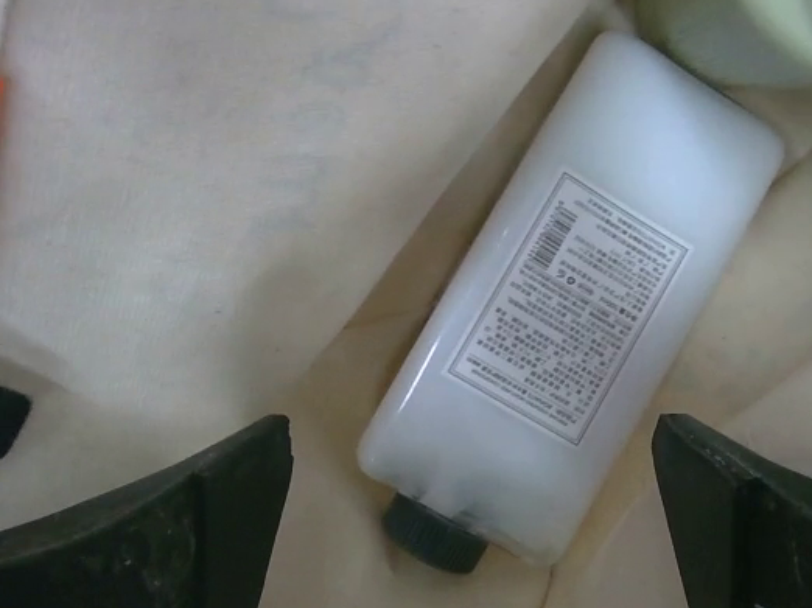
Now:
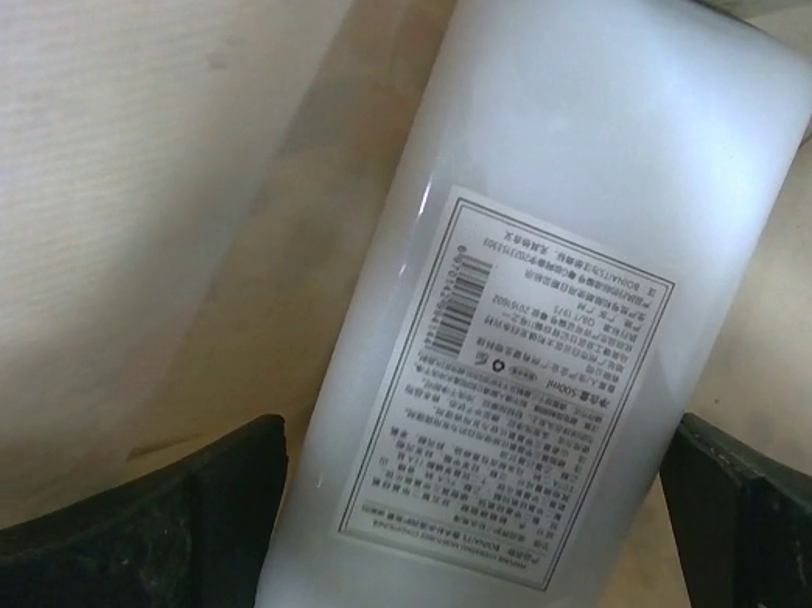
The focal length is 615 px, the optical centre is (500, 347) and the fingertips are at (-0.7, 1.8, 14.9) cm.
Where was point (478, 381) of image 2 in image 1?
[557, 288]
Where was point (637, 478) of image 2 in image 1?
[649, 374]
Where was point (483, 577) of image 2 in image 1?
[536, 426]
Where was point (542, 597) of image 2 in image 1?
[574, 450]
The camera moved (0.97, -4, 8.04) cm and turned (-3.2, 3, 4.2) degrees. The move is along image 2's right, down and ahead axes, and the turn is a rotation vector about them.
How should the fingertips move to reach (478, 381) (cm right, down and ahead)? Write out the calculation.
In image 1: (557, 288)
Lens distortion: small
With the camera's turn undone = (557, 288) rotated by (3.2, -3, -4.2) degrees = (519, 251)
Disparity in y = 251 - 381 = -130 px
Pixels from centre = 251 - 347 = -96 px
Depth = (focal length * move down - pixels from centre * move ahead) / disparity = (615 * (-4) - (-96) * 8.04) / (-130) = (-2460 - (-771.84)) / (-130) = -1688.16 / (-130) = 13.0 cm
Right of the camera = (x - centre x) * depth / focal length = (478 - 500) * 13.0 / 615 = -0.5 cm
Down from the camera = (y - centre y) * depth / focal length = (381 - 347) * 13.0 / 615 = 0.7 cm
From the fingertips = (right, down, depth) - fingertips = (-0.5, 0.7, 13.0) - (-0.7, 1.8, 14.9) = (0.2, -1.1, -1.9) cm
Between the fingers? no
